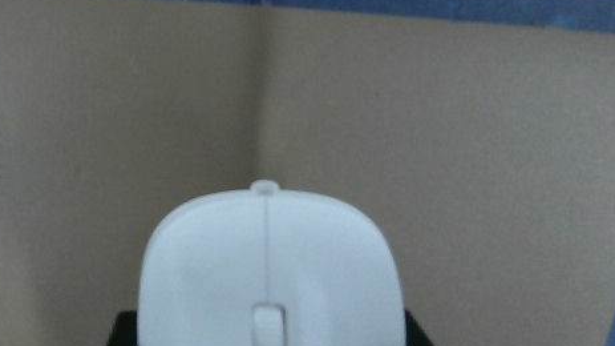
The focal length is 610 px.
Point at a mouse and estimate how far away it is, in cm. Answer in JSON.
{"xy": [267, 320], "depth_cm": 12.3}
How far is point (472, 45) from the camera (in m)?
0.163
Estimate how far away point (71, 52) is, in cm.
16.2
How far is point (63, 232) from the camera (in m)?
0.178
